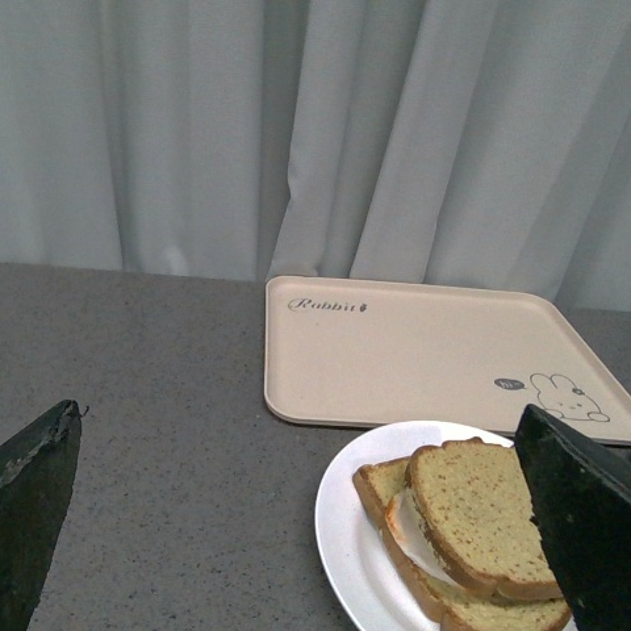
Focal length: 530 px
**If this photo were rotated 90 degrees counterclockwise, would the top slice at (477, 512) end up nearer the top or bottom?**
top

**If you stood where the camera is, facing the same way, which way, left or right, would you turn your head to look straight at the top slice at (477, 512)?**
right

